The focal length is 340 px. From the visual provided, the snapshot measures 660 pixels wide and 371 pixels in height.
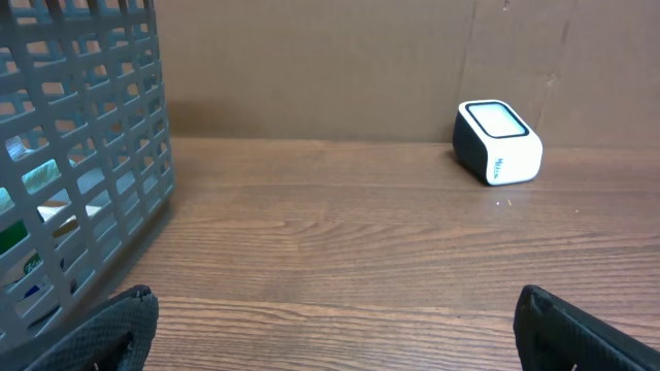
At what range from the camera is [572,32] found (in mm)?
512

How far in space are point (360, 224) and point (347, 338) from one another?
0.509 ft

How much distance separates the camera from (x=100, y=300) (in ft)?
0.99

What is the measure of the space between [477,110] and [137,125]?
447mm

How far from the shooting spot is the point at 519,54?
534 mm

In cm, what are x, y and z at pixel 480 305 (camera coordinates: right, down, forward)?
(13.3, 10.7, 29.8)

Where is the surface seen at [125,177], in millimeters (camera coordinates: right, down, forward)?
(-192, -8, 309)

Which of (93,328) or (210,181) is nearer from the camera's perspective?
(93,328)

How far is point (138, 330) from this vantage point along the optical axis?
8.5cm

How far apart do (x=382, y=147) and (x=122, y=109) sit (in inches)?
16.25

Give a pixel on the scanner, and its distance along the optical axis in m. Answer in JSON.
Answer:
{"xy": [498, 141], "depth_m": 0.457}

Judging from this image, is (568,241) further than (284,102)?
No

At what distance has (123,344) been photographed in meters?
0.08

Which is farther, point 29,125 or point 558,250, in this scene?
point 558,250

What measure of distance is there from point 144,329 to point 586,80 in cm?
68.9

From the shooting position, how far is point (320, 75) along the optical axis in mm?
580

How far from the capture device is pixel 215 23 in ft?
1.81

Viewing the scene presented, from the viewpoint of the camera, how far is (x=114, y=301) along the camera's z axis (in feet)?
0.26
